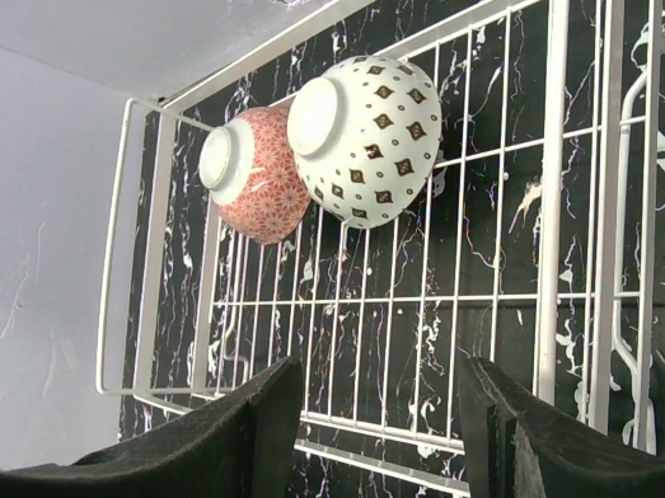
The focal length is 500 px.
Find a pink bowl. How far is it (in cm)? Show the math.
Position in the image: (247, 168)
Edge pixels: (237, 116), (269, 244)
Apparent size = sqrt((269 - 237)^2 + (244 - 116)^2) = 132 px
Actual size ≈ 10.2 cm
Distance = focal length * actual size / apparent size = 500 * 10.2 / 132 = 38.6 cm
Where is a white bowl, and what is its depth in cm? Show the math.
Position in the image: (365, 120)
Edge pixels: (302, 178), (438, 97)
Apparent size = sqrt((438 - 302)^2 + (178 - 97)^2) = 158 px
Actual size ≈ 10.0 cm
Distance = focal length * actual size / apparent size = 500 * 10.0 / 158 = 31.6 cm
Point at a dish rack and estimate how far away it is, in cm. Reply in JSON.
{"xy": [242, 324], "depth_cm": 53.0}
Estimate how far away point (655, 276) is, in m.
0.268
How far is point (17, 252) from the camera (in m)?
0.658
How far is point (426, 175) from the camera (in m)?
0.314
